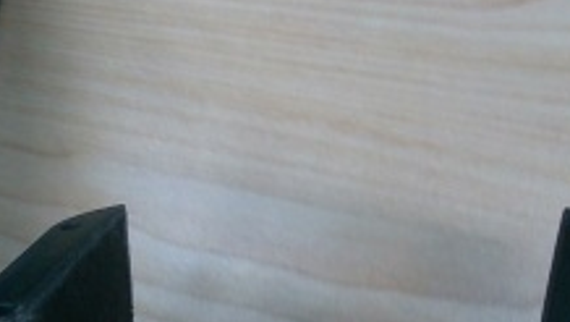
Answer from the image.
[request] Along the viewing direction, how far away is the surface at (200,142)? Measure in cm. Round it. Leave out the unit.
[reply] 16
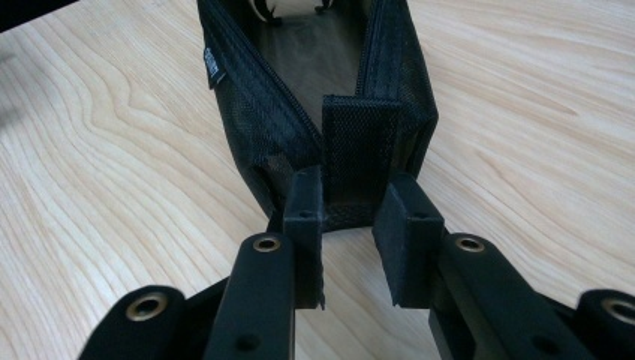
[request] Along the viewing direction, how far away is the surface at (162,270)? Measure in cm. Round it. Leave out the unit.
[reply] 15
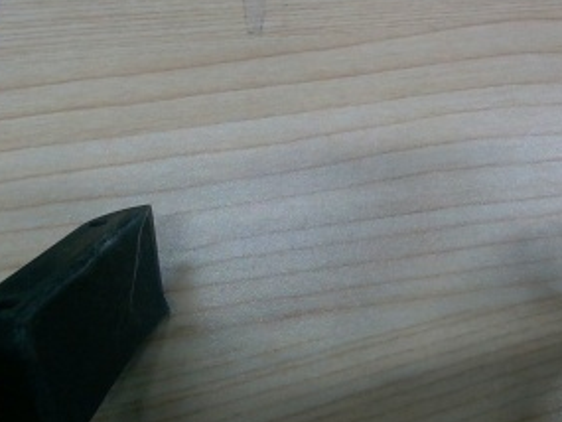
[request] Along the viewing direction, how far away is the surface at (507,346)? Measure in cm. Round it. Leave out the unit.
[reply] 9
